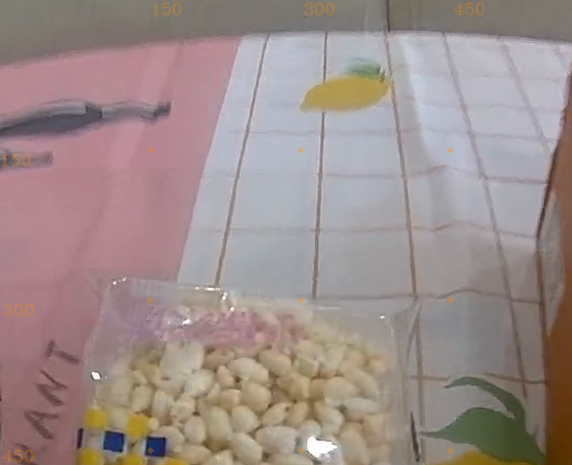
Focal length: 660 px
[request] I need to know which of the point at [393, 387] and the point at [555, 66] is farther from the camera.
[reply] The point at [555, 66].
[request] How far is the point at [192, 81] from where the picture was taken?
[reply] 0.501 meters.
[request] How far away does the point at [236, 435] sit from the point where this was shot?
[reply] 0.130 meters.
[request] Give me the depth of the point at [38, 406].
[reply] 0.283 meters.
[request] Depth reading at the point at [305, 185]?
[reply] 0.389 meters.
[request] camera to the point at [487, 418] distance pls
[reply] 0.263 meters.
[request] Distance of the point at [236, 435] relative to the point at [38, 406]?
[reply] 0.189 meters.
